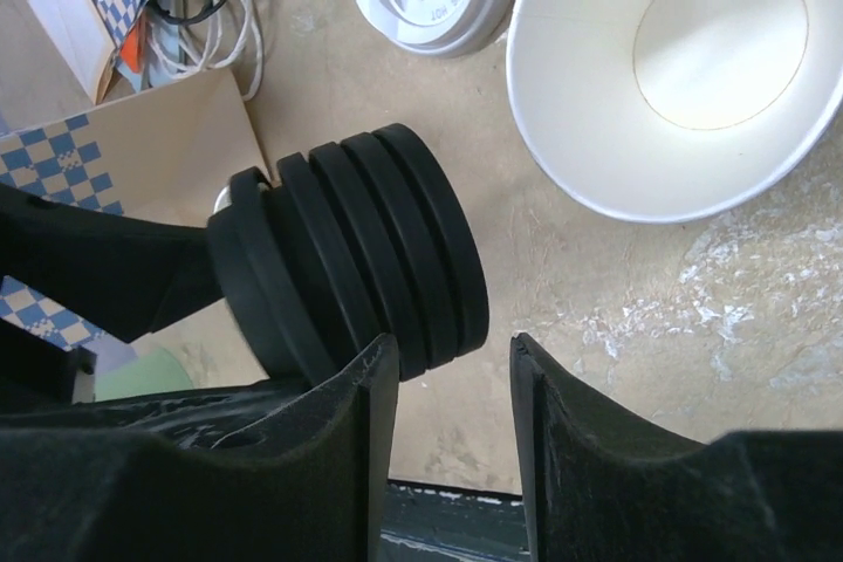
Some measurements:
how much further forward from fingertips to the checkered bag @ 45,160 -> about 6.1 inches
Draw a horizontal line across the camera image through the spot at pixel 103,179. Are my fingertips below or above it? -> below
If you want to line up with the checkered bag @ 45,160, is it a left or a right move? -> left
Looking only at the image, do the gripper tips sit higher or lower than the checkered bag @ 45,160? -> lower
